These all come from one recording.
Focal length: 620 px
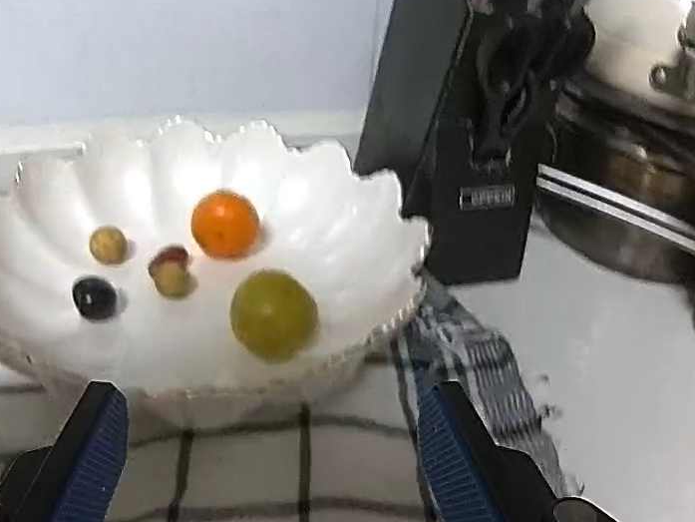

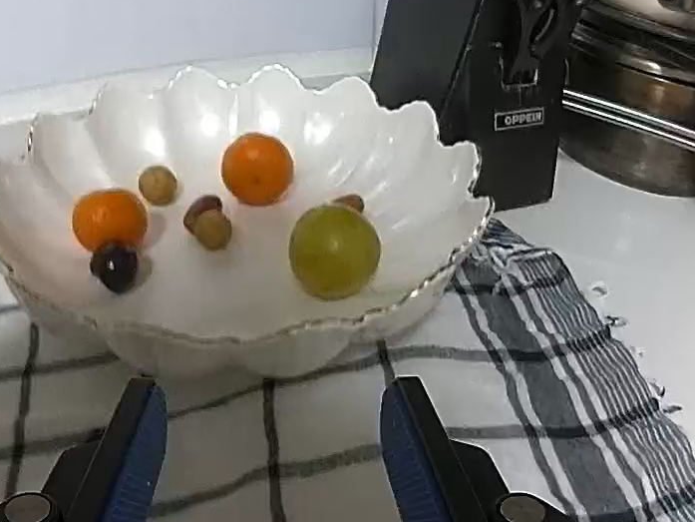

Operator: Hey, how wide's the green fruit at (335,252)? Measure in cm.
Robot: 4.8
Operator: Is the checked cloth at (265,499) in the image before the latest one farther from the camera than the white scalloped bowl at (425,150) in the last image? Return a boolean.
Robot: False
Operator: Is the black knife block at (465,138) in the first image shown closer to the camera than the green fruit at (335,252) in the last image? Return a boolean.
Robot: False
